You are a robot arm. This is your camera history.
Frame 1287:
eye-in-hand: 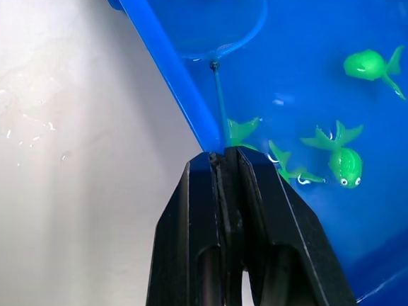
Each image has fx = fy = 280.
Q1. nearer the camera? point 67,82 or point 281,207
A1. point 281,207

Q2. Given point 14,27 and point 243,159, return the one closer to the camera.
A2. point 243,159

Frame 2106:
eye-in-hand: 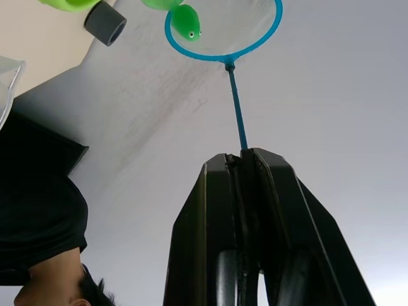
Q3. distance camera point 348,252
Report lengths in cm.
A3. 6 cm

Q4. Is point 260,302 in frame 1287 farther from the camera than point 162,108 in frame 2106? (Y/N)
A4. N

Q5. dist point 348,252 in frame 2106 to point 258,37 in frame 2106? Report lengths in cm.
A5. 14 cm

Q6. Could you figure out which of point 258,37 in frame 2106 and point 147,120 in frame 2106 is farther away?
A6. point 147,120 in frame 2106

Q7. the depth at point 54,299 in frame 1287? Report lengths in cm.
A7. 16 cm

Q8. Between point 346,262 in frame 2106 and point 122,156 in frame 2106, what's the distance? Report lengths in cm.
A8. 83 cm

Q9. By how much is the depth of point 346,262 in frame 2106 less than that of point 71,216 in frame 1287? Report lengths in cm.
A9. 11 cm

